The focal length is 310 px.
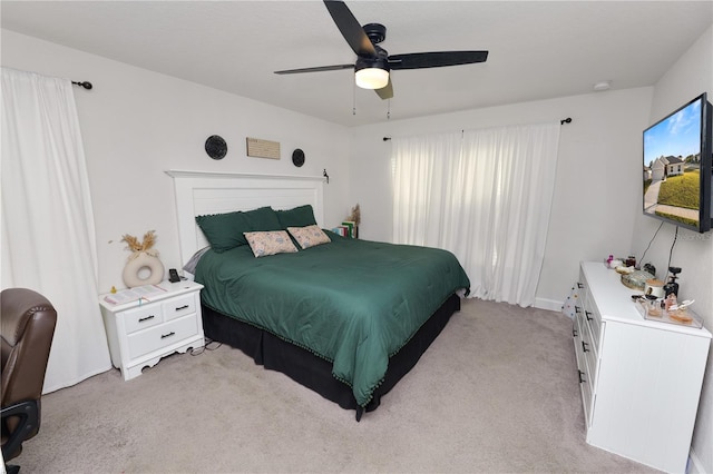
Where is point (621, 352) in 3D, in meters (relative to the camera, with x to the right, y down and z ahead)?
(1.38, 0.60, 1.60)

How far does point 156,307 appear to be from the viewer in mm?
2396

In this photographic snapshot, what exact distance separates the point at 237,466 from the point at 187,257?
200 centimetres

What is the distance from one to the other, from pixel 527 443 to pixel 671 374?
2.60 ft

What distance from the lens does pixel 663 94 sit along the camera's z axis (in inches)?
101

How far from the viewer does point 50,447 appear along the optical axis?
1.68 meters

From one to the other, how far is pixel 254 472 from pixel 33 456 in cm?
119

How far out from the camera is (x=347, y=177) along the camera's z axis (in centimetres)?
495

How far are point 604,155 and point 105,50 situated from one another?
4503 mm

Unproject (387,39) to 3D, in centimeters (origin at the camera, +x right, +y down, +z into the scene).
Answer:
(20, -131, 204)

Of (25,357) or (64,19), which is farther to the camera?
(64,19)

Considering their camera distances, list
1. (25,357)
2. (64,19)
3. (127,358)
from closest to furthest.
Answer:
(25,357)
(64,19)
(127,358)

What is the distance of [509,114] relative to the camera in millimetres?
3553

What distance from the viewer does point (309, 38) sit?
79.8 inches

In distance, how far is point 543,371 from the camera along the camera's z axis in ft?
7.82

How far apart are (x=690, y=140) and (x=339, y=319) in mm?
2182

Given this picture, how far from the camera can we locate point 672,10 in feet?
5.53

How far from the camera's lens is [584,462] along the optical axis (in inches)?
63.1

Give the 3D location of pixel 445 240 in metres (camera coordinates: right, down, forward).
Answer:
(1.18, 0.05, 4.09)

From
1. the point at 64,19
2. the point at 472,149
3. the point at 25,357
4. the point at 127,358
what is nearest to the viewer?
the point at 25,357

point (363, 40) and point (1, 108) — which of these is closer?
point (363, 40)

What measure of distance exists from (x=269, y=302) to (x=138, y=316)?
98 cm

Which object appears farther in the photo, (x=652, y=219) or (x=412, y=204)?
(x=412, y=204)
